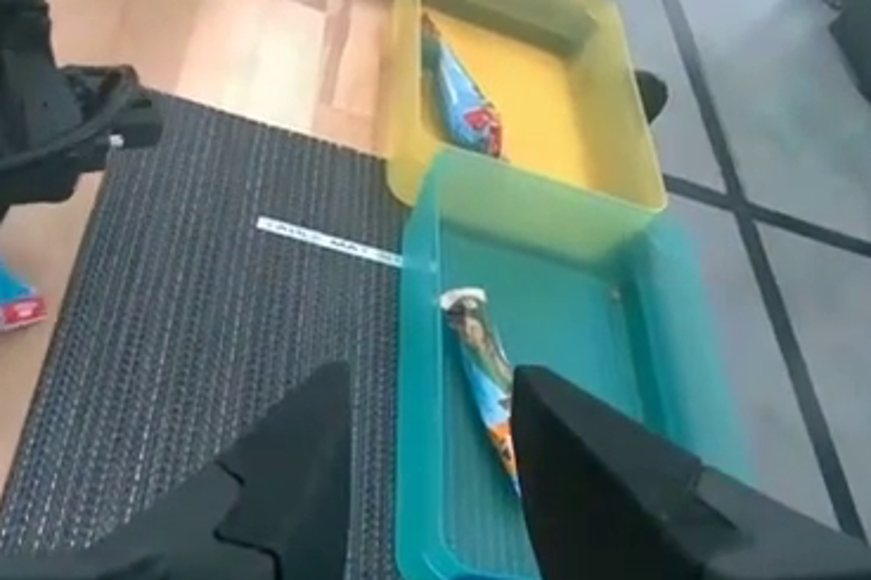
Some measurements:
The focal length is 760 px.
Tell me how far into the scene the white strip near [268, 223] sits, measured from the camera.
The depth is 0.474 metres.
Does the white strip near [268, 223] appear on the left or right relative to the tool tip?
Left.
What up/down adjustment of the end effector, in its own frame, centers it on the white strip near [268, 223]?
Move 0.071 metres down.
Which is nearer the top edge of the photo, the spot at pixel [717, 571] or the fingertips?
The fingertips are nearer the top of the photo than the spot at pixel [717, 571].
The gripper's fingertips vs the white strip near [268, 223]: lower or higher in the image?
The gripper's fingertips are lower in the image.
